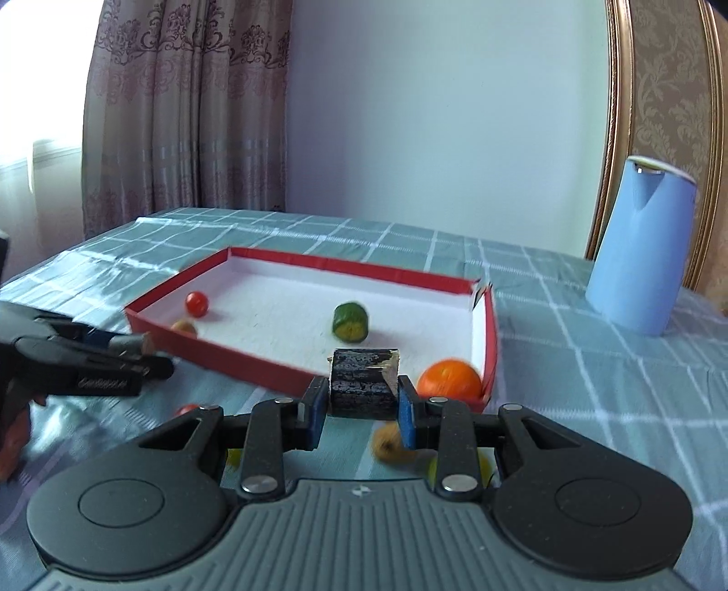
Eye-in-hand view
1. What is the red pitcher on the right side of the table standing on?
The pitcher is blue, and it stands on the tablecloth.
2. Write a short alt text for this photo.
A black gripper holds a small dark block in front of a white tray with a red rim on a table.
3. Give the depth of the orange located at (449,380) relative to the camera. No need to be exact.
approx. 212 mm
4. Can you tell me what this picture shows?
Two black grippers reach over a table covered with a checked cloth, where small fruit-like objects lie in and around a shallow tray and a pitcher stands to the right.
